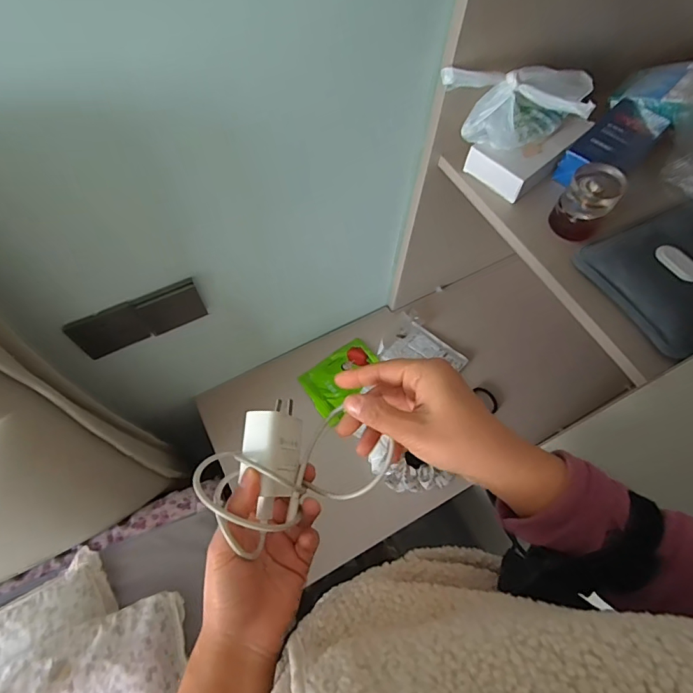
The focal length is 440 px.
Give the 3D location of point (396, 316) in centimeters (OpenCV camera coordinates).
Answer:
(11.3, -6.7, 98.8)

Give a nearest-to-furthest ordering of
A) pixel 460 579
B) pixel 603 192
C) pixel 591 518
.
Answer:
pixel 591 518 < pixel 460 579 < pixel 603 192

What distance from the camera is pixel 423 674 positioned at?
7.15 inches

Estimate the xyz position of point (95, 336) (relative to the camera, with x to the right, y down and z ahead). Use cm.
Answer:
(-34.7, -1.4, 60.4)

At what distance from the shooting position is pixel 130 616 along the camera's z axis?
64.2 cm

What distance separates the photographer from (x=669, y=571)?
25.9cm

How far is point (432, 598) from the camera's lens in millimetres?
275

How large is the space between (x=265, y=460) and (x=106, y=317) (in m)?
0.39

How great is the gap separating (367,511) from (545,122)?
2.648 ft

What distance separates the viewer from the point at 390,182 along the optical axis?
28.70 inches

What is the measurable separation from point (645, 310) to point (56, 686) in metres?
0.89

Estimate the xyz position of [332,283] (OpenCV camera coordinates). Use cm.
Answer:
(-2.9, -13.1, 90.9)

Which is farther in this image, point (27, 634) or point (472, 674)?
point (27, 634)

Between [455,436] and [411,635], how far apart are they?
115 mm

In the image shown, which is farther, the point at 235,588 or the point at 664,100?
the point at 664,100

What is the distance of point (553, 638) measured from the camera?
0.18 meters

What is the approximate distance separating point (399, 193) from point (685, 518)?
1.990ft

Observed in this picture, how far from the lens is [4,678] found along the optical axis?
23.40 inches

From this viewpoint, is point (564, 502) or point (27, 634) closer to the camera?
point (564, 502)

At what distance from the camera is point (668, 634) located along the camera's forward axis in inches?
6.52

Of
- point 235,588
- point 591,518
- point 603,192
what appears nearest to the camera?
point 591,518

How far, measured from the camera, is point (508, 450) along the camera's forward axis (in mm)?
278

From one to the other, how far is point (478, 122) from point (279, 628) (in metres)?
0.60
